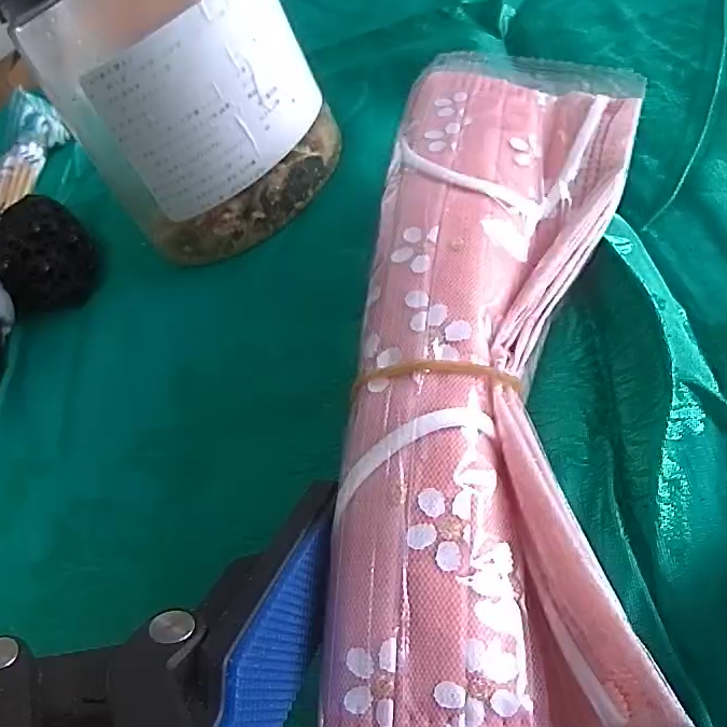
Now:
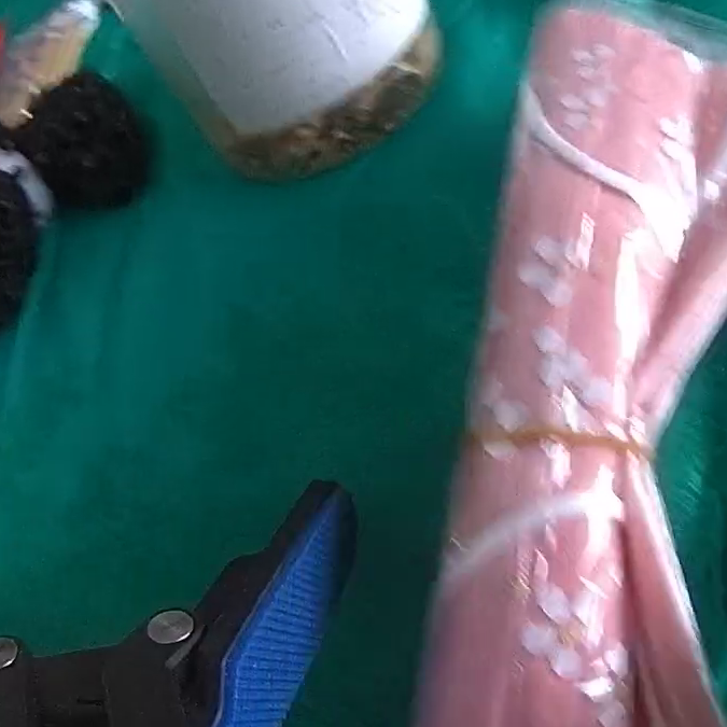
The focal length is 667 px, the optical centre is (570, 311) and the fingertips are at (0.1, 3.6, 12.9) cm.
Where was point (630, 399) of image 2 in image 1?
[492, 337]
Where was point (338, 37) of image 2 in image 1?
[246, 124]
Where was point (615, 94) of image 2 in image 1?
[471, 124]
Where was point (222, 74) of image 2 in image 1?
[153, 166]
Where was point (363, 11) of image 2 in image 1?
[265, 100]
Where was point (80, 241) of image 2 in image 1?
[40, 341]
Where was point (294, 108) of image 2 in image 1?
[216, 192]
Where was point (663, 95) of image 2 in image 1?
[514, 122]
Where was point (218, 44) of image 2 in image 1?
[147, 138]
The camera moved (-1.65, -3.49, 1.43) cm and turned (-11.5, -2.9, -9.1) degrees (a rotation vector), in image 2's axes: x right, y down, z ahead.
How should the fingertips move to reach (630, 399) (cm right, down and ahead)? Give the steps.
Same point in image 1: (492, 337)
Lens distortion: small
Corrected for the turn = (492, 337) rotated by (11.5, 2.9, 9.1) degrees = (533, 193)
Shift in y = 193 - 399 = -206 px
Pixels from centre = 193 - 311 = -118 px
Depth = (focal length · move down - pixels from centre · move ahead) / shift = (667 · (-3.49) - (-118) · 1.43) / (-206) = (-2327.83 - (-168.74)) / (-206) = -2159.09 / (-206) = 10.5 cm
Right of the camera = (x - centre x) · depth / focal length = (630 - 570) · 10.5 / 667 = 0.9 cm
Down from the camera = (y - centre y) · depth / focal length = (399 - 311) · 10.5 / 667 = 1.4 cm
From the fingertips = (right, down, depth) - fingertips = (0.9, 1.4, 10.5) - (0.1, 3.6, 12.9) = (0.8, -2.2, -2.4) cm
If I closed now, would that point be between the fingertips? no
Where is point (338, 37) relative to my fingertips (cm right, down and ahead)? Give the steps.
Same point in image 1: (246, 124)
Lens distortion: significant, but it mostly cancels in the depth
Corrected for the turn = (246, 124) rotated by (11.5, 2.9, 9.1) degrees = (307, -76)
Shift in y = -76 - 37 = -113 px
Pixels from centre = -76 - 311 = -387 px
Depth = (focal length · move down - pixels from centre · move ahead) / shift = (667 · (-3.49) - (-387) · 1.43) / (-113) = (-2327.83 - (-553.41)) / (-113) = -1774.42 / (-113) = 15.7 cm
Right of the camera ≈ -6.1 cm
Down from the camera ≈ -7.3 cm
From the fingertips = (right, down, depth) - fingertips = (-6.1, -7.3, 15.7) - (0.1, 3.6, 12.9) = (-6.2, -10.9, 2.8) cm
If I closed now, would that point be between the fingertips? no
